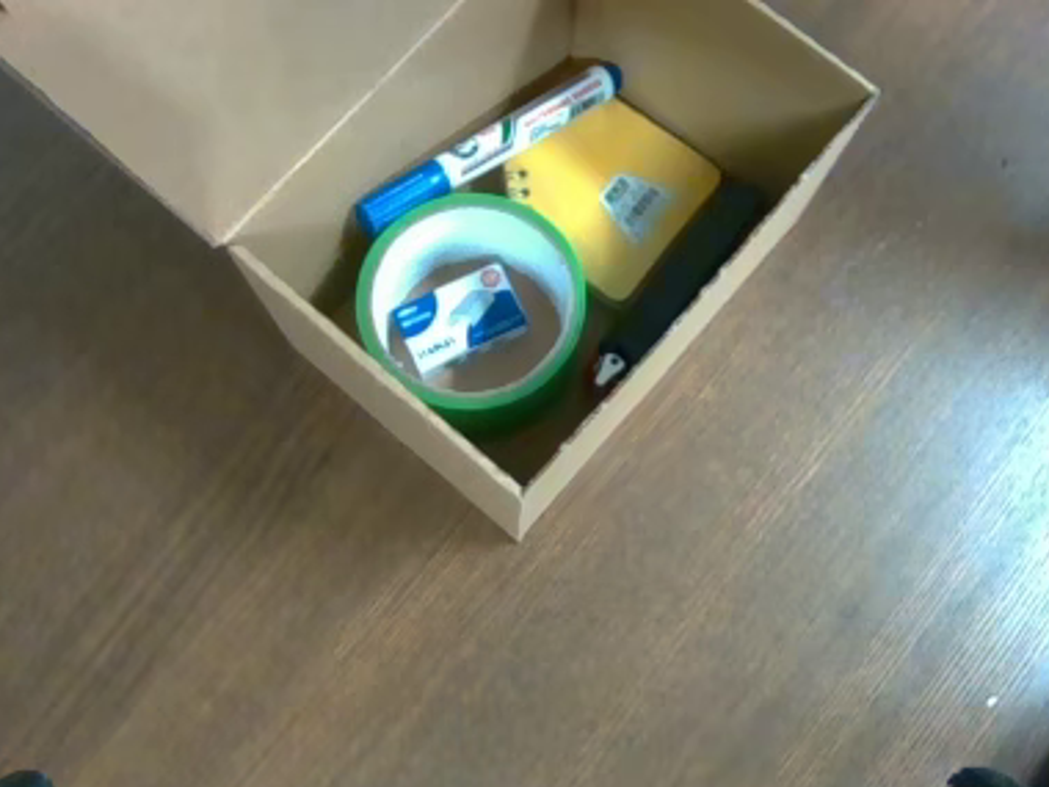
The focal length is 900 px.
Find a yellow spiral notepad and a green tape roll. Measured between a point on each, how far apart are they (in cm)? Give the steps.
Yellow spiral notepad: pixel (611, 178), depth ≈ 39.4 cm
Green tape roll: pixel (470, 225), depth ≈ 36.6 cm
Gap in the image plane ≈ 6.7 cm
Depth gap = 39.4 - 36.6 = 2.8 cm
Distance = √(gap in the image plane² + depth gap²) = √(6.7² + 2.8²) = 7.3 cm
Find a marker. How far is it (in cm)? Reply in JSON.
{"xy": [476, 156], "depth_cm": 36.4}
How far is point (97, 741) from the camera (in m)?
0.37
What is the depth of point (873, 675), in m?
0.37
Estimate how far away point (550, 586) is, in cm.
38.1
